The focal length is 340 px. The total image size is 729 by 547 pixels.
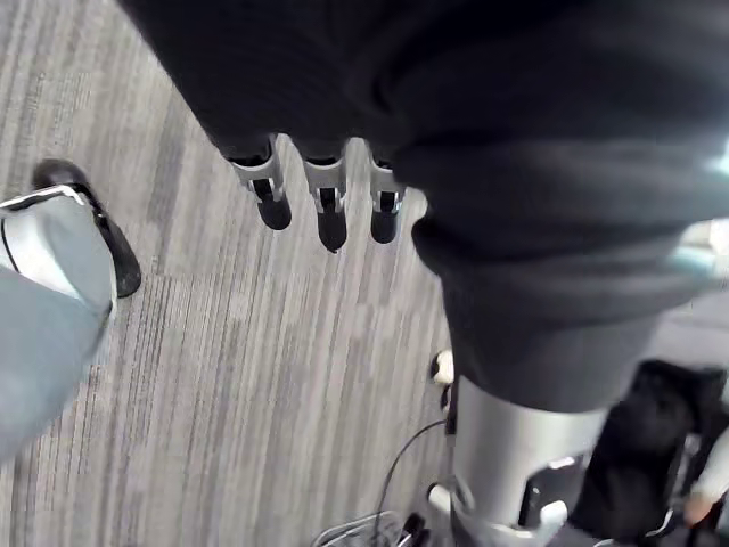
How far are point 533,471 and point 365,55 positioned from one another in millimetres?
91

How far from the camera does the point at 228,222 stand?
1.918ft

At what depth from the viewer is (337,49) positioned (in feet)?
0.193

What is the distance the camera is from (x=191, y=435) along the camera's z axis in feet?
1.965

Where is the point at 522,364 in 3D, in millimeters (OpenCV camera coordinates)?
(29, 15, 68)

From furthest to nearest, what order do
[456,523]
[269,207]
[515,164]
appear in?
1. [269,207]
2. [456,523]
3. [515,164]

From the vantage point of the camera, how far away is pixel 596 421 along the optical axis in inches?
2.85

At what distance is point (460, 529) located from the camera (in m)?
0.104

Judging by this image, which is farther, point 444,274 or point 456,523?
point 456,523

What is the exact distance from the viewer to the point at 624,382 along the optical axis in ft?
0.224

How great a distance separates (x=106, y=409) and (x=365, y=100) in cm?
63.9

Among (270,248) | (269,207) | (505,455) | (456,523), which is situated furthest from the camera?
(270,248)

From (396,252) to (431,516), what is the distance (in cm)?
86.5

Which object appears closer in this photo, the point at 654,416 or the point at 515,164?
the point at 515,164

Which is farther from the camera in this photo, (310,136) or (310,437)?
(310,437)

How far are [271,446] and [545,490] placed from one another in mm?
720

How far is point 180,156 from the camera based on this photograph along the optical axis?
1.742 feet

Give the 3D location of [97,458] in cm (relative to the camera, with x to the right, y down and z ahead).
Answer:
(-41.2, 25.3, 51.3)

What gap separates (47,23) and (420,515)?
1.332 m

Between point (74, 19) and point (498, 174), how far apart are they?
0.649 metres

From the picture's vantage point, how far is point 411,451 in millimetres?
1028

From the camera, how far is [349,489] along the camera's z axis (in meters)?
0.864

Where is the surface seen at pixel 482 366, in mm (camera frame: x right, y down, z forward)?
(23, 17, 74)
